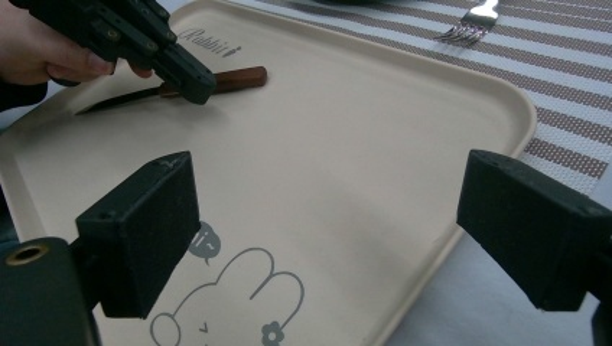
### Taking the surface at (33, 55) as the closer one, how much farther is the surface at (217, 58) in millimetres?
77 mm

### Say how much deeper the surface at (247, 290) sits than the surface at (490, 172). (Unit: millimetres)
70 mm

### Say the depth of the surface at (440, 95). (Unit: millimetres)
200 mm

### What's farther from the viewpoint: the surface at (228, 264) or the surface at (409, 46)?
the surface at (409, 46)

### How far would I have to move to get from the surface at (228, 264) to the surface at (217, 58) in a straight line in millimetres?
208 mm

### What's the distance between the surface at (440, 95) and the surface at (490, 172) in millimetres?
125 mm

